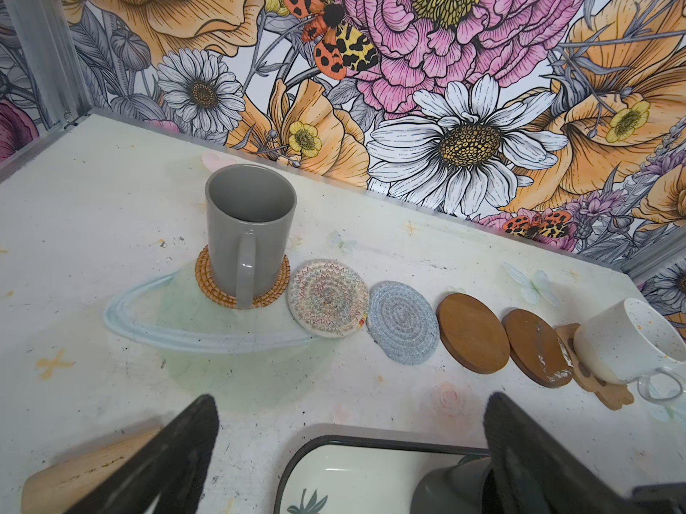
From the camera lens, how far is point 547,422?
1.179ft

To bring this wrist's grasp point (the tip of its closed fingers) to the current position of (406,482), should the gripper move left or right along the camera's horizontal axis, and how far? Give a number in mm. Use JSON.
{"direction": "right", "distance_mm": 56}

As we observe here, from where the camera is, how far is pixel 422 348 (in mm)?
361

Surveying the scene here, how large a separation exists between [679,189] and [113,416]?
93.6 centimetres

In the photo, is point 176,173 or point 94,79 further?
point 94,79

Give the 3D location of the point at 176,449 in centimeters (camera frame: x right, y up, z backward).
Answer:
(-4.2, -4.6, -7.7)

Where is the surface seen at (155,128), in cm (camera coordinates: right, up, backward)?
(-31.4, 20.2, -49.1)

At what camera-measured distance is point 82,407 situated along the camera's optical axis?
24.0 cm

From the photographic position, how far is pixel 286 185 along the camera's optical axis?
0.293 metres

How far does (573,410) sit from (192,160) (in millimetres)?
635

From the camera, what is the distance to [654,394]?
14.08 inches

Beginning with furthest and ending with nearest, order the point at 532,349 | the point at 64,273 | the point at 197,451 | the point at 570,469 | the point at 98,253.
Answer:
the point at 532,349
the point at 98,253
the point at 64,273
the point at 197,451
the point at 570,469

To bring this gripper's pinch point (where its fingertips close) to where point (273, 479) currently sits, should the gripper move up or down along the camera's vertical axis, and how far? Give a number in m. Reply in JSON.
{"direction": "down", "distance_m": 0.125}

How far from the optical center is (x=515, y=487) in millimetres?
81

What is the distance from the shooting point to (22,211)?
0.322 metres

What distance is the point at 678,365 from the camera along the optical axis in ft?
1.143

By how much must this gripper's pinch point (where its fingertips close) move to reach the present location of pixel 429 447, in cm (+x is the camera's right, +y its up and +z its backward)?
(8.2, -12.5, -18.8)

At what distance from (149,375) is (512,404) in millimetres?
292

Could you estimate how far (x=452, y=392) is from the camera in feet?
1.130

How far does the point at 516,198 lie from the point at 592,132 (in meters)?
0.153

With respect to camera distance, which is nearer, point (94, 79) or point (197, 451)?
point (197, 451)

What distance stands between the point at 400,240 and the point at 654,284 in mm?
684

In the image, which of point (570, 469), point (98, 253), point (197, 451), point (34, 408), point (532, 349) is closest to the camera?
point (570, 469)

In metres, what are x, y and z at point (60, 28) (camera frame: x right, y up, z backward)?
(-0.385, 0.292, -0.399)

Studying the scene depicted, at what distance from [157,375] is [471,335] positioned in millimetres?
363

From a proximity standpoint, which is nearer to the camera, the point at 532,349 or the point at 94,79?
the point at 532,349

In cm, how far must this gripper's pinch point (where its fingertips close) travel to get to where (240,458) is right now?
20.9
